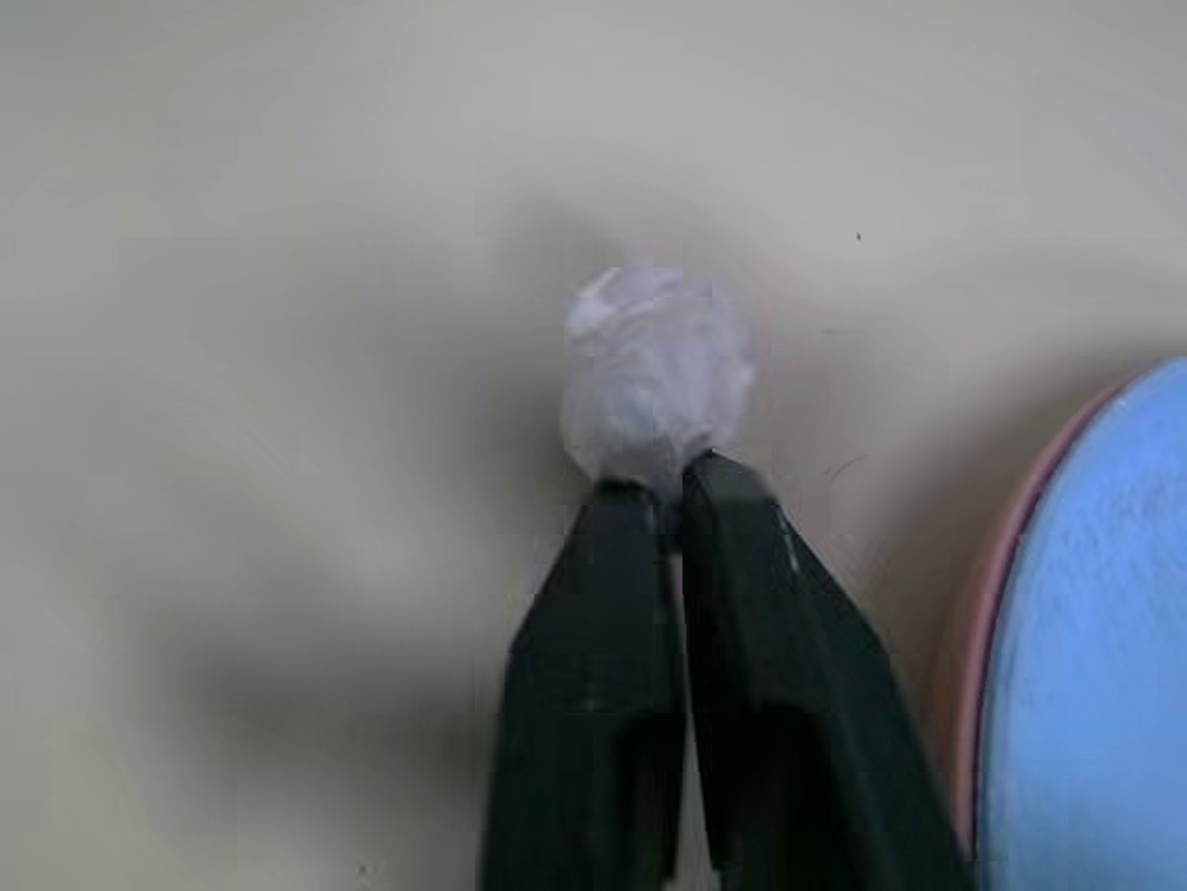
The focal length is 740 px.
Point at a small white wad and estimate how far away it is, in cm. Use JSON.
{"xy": [651, 368], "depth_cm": 8.9}
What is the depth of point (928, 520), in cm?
11.2
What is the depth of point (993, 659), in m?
0.096
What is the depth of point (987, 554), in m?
0.108
